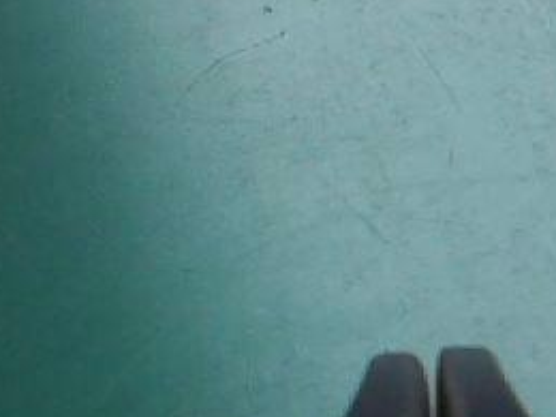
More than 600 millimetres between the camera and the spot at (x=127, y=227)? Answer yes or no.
No.
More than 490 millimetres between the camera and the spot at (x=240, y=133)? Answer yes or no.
No.
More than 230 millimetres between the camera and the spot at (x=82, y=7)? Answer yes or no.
Yes.
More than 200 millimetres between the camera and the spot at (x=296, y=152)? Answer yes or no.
Yes.
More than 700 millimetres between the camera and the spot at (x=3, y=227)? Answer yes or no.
No.
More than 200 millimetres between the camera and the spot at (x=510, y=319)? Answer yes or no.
Yes.
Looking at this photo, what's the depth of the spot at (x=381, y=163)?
Around 318 millimetres.
